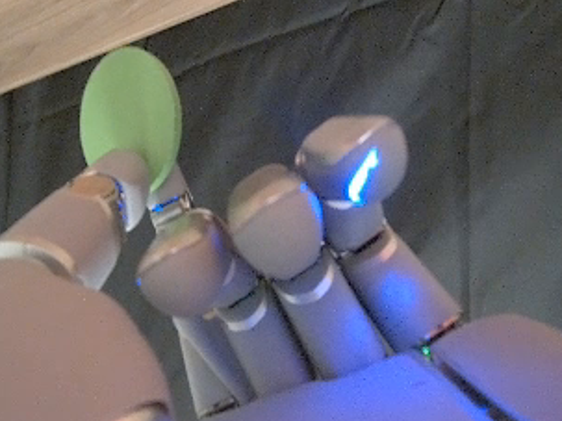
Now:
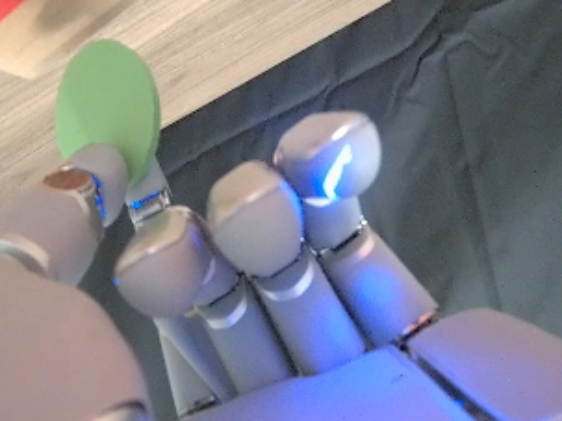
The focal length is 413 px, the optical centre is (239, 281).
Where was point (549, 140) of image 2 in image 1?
[553, 105]
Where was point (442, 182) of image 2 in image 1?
[441, 131]
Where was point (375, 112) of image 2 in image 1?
[390, 45]
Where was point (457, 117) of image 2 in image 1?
[469, 65]
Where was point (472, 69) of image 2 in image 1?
[494, 16]
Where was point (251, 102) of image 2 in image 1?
[268, 12]
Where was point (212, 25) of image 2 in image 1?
out of view
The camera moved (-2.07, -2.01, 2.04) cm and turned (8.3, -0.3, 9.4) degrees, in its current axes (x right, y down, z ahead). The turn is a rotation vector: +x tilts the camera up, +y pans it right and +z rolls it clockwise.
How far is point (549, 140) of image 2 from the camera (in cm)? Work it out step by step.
In image 1: (553, 105)
Lens distortion: small, but non-square pixels can throw off triangulation
Depth ≈ 41.5 cm
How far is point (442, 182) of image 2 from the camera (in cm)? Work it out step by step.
In image 1: (441, 131)
Lens distortion: small, but non-square pixels can throw off triangulation
Depth ≈ 45.5 cm
